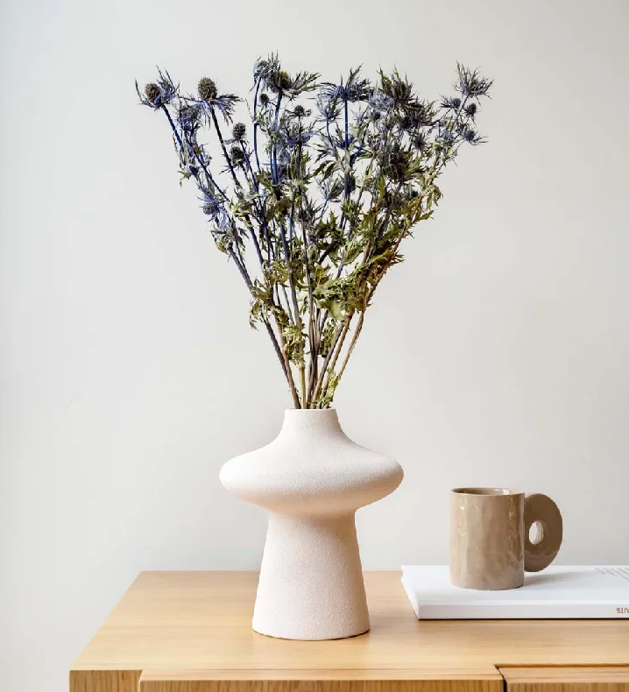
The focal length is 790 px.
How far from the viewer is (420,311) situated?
1286 millimetres

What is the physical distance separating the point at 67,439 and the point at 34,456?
2.3 inches

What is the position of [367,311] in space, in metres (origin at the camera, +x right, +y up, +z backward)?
(0.09, 0.06, -1.27)

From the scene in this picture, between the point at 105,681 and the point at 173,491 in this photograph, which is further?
the point at 173,491

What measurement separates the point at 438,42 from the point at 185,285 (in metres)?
0.57

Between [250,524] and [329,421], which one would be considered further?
[250,524]

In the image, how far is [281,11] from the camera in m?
1.29

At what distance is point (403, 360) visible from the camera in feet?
4.21

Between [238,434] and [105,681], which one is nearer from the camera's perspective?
[105,681]

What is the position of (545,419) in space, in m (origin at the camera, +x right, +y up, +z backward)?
(0.38, -0.12, -1.29)

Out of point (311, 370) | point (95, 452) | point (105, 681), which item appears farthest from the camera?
point (95, 452)

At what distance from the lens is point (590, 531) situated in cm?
128

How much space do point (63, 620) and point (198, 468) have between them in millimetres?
322

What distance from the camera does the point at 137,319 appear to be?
1.27 m

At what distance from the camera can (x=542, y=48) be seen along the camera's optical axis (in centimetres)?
130

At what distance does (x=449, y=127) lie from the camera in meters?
0.89

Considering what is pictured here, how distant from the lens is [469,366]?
1288 millimetres

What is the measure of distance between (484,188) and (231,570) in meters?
0.74

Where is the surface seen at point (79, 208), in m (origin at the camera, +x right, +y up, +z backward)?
(-0.38, 0.22, -1.28)

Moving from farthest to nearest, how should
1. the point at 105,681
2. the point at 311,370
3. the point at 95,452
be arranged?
the point at 95,452 > the point at 311,370 > the point at 105,681

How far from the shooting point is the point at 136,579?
1.19 m

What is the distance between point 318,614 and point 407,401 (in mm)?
485

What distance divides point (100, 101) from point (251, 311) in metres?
0.60
